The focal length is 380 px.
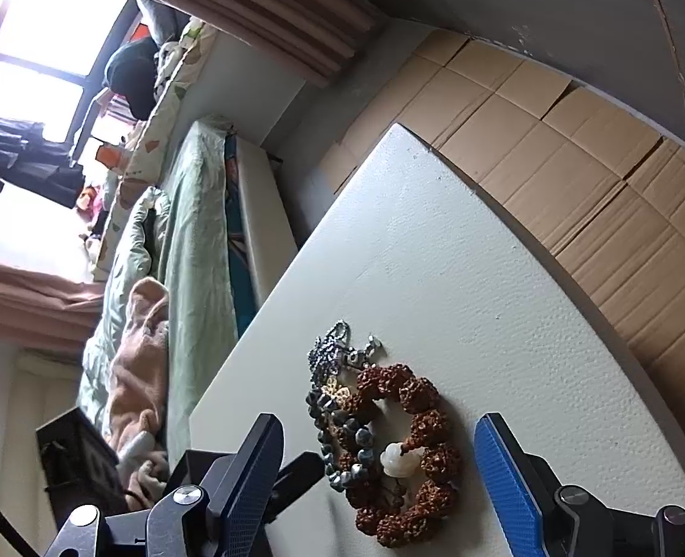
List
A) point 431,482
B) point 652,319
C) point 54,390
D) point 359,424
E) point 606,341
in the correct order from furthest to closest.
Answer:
1. point 54,390
2. point 652,319
3. point 359,424
4. point 431,482
5. point 606,341

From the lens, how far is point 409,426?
179 mm

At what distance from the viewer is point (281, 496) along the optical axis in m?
0.171

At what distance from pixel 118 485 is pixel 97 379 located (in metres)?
1.209

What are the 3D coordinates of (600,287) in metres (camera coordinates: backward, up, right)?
(-0.486, -0.003, 0.396)

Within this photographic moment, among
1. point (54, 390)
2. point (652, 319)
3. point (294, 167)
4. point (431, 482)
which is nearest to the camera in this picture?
point (431, 482)

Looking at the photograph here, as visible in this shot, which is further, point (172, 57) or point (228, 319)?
point (172, 57)

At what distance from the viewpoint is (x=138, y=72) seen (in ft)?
5.016

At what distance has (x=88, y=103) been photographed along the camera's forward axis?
78.03 inches

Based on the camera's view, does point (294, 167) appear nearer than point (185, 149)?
No

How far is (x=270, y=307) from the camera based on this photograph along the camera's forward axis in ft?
1.131

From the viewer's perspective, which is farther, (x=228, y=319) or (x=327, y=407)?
(x=228, y=319)

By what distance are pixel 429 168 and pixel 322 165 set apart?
1.178 metres

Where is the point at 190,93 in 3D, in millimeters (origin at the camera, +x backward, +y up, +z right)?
(-1427, 827, -677)

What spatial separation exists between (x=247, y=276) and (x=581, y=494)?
2.718 ft

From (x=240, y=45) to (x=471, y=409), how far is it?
1.673 m

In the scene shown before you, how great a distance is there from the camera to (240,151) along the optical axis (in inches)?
55.32

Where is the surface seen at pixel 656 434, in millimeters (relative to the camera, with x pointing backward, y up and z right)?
(-87, -50, 107)

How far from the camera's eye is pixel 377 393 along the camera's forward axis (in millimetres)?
192

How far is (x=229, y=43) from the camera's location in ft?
4.346

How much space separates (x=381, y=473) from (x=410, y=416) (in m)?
0.036

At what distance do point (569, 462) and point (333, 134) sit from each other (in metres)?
1.402

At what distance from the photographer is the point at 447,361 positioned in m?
0.175
